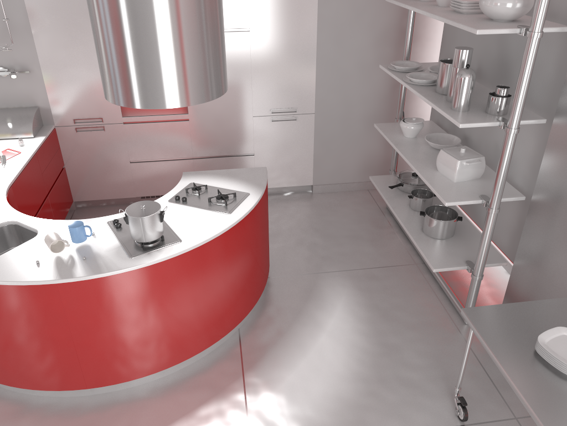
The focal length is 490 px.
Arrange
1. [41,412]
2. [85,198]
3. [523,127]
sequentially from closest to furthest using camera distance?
[41,412] → [523,127] → [85,198]

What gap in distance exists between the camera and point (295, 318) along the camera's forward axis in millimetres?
3493

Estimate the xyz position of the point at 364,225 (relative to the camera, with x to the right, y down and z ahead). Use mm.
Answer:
(760, 117, 4600)

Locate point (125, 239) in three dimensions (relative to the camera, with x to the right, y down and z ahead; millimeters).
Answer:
(-892, 148, 2770)

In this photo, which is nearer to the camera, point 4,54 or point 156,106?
point 156,106

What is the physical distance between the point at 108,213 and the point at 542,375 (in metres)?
3.95

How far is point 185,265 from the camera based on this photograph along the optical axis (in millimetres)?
2734

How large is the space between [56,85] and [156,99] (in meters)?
2.45

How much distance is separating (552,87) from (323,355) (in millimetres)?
2134

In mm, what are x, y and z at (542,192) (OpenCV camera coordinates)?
(1537, -120, 2910)

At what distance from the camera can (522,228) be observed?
325cm

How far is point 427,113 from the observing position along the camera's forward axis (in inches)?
194

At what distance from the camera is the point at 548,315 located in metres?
2.51

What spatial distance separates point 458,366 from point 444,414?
403 millimetres

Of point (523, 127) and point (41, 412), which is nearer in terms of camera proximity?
point (41, 412)

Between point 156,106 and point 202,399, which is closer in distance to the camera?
point 156,106

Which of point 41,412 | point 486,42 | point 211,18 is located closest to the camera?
point 211,18

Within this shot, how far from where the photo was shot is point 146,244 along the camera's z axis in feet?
8.90

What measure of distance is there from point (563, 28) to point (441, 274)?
6.31ft

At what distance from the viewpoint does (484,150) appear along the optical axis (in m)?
3.64

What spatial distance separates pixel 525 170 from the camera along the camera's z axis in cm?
317

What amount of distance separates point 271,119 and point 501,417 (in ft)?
10.3

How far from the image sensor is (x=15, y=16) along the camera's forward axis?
398 cm
